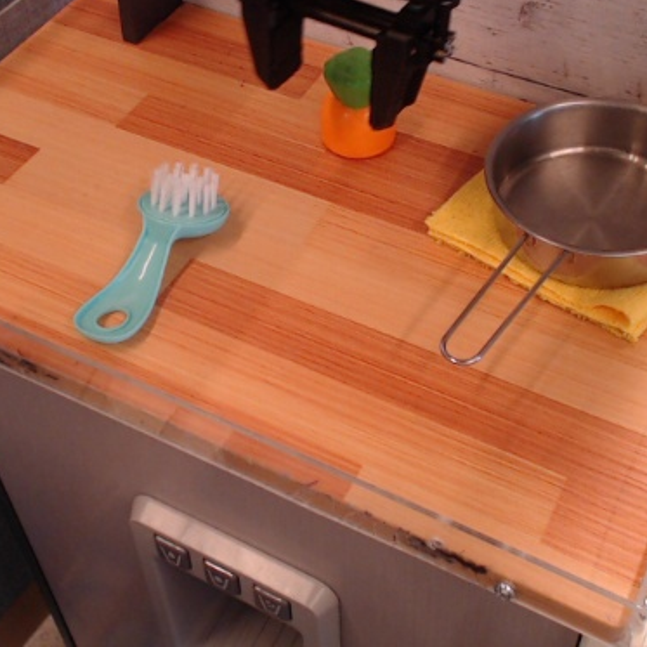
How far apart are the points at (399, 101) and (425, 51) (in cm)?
2.4
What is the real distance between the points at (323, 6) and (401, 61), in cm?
4.3
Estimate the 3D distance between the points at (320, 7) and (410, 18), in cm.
4.2
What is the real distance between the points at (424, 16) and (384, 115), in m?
0.05
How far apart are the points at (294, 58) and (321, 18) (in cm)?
4.4
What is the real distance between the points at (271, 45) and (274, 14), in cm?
1.4
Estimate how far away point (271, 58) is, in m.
0.45
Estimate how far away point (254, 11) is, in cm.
43.5
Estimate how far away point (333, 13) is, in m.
0.43
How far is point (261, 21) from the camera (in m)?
0.44
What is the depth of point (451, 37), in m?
0.41
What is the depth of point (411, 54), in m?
0.41
